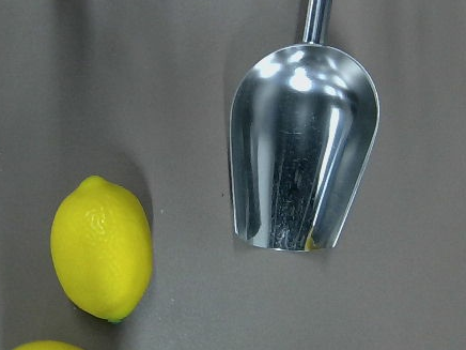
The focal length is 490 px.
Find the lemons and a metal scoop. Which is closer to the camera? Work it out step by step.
Lemons: at (102, 249), depth ≈ 29.9 cm
Metal scoop: at (305, 155), depth ≈ 33.3 cm
Depths: 29.9 < 33.3
Answer: lemons
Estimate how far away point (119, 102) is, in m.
0.363
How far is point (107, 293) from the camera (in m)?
0.300
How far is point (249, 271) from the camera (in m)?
0.357
